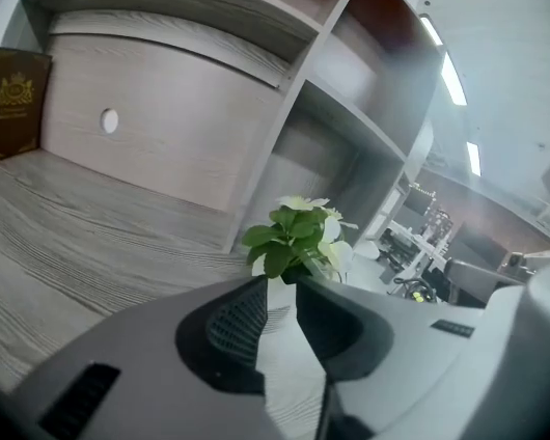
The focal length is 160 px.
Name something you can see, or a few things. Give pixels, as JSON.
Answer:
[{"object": "flowers", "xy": [296, 231]}, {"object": "table", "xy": [50, 216]}]

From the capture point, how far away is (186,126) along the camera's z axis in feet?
0.765

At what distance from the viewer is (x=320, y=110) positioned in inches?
8.57

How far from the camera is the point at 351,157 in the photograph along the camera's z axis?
1.144 ft

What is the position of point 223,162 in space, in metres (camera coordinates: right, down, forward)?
(-0.102, -0.112, 0.287)

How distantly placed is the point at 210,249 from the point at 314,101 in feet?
0.907

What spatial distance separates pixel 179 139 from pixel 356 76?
15.76 inches

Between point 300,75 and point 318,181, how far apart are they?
0.253 m

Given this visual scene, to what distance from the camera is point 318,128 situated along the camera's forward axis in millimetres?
291

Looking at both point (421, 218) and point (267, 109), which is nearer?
point (267, 109)

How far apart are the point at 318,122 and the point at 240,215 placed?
0.827 feet

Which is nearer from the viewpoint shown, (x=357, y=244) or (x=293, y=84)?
(x=293, y=84)

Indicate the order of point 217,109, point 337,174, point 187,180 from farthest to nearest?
point 337,174, point 187,180, point 217,109

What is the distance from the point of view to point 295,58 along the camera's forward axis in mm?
171

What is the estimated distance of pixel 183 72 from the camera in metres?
0.178

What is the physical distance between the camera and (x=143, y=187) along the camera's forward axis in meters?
0.269

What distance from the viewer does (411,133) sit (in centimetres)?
22.0

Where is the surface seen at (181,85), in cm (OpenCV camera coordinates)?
(-16.7, -22.8, 19.0)
